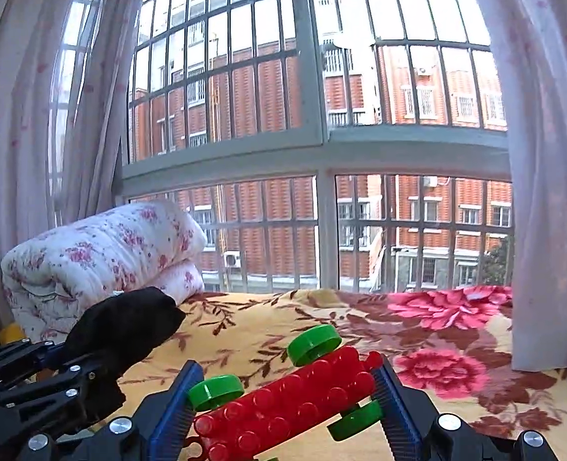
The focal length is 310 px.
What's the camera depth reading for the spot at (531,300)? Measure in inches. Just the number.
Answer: 19.5
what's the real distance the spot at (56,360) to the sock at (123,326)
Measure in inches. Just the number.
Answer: 2.6
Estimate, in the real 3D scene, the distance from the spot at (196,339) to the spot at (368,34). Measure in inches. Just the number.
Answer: 43.1
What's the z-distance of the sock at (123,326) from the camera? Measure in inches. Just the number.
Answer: 7.2
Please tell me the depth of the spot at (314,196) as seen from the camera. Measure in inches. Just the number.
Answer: 38.9
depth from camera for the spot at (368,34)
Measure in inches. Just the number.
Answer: 34.8
